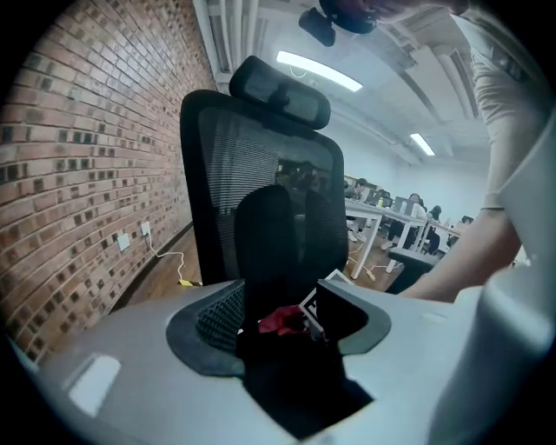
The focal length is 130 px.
From where the picture was taken, the seat at (269, 235) is about 261 millimeters away.
Relative to the camera, the point at (388, 166) is deeper than the point at (174, 137) by 1984 millimeters.
When the point at (252, 155) and the point at (180, 247) are compared by camera distance, the farther is the point at (180, 247).
The image puts the point at (370, 176) at a depth of 3038 millimeters.
The distance between the lens and the point at (372, 274) is 1315 millimeters.
The camera depth at the point at (303, 262) is 314 millimeters.
The estimated distance from the point at (303, 262) to the seat at (269, 235) is 122 millimeters.
